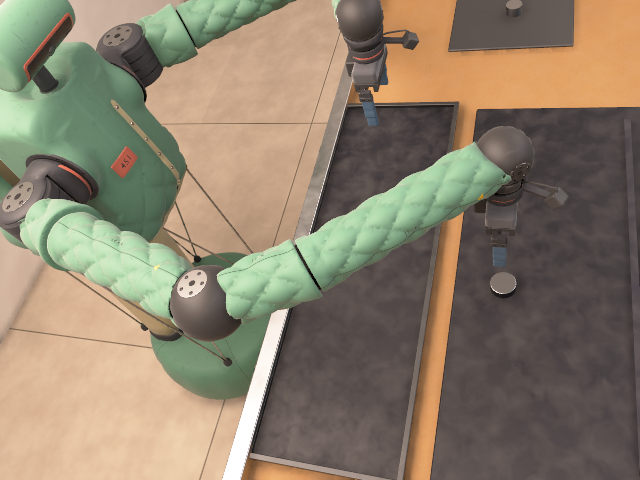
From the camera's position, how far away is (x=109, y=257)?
0.997m

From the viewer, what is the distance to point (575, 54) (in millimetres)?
1575

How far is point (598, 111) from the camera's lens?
1.440 meters

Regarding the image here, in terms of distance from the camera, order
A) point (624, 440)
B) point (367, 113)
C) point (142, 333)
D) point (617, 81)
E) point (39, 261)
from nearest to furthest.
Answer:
point (624, 440) < point (367, 113) < point (617, 81) < point (142, 333) < point (39, 261)

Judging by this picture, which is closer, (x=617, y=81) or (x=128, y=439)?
(x=617, y=81)

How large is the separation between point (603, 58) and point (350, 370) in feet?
3.431

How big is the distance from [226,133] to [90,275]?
1.977m

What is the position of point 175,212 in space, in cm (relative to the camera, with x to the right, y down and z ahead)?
(-66.0, -12.6, 272.8)

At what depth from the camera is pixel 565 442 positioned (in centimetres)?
105.5

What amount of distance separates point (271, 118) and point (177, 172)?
1453 millimetres

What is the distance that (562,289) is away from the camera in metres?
1.213

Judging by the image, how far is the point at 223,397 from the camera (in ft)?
6.931

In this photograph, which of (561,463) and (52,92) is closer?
(561,463)

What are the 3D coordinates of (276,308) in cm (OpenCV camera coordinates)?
(-6.4, 10.1, 88.4)

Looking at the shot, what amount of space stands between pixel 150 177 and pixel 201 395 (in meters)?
0.980

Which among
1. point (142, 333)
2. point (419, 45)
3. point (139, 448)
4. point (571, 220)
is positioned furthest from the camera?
point (142, 333)

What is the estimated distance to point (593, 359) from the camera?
112.2 cm

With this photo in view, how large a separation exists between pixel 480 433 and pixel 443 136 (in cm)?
74.2

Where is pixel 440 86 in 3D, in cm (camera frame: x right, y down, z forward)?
(32.9, -41.9, 163.1)

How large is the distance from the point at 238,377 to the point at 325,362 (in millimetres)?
848

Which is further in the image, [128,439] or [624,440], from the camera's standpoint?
[128,439]

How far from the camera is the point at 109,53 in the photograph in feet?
4.583

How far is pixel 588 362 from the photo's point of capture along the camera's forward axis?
1121 mm
